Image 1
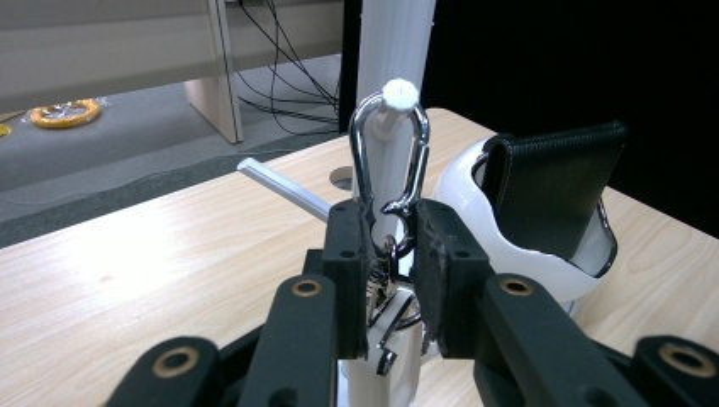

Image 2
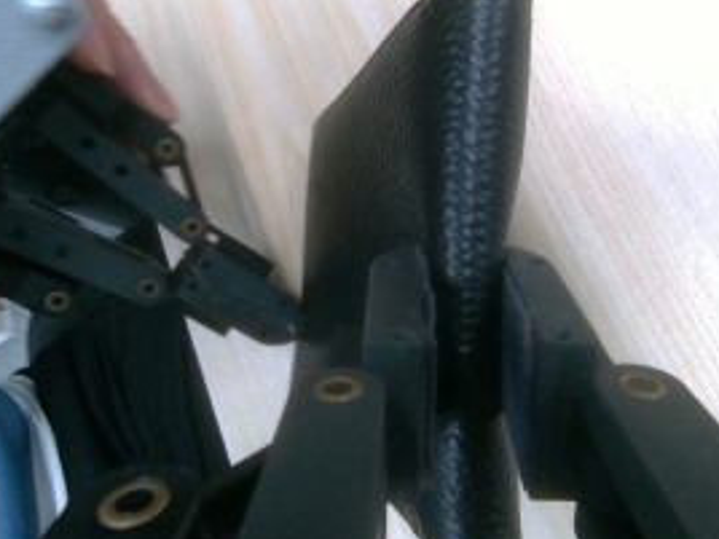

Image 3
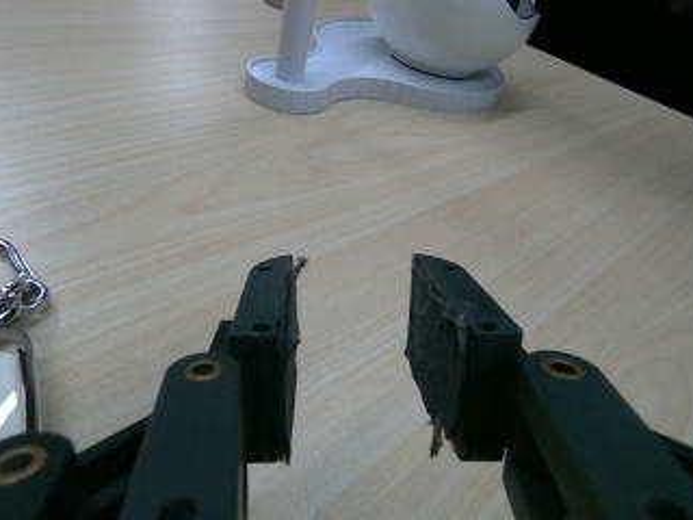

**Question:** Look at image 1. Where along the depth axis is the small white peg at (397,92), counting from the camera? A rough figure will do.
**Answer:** 10 cm.

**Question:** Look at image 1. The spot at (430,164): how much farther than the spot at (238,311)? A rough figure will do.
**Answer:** 18 cm.

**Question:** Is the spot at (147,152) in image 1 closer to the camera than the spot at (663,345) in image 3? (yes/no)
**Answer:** No.

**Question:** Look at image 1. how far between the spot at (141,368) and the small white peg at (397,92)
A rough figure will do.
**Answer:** 8 cm.

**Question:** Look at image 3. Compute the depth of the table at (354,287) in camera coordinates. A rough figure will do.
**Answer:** 20 cm.

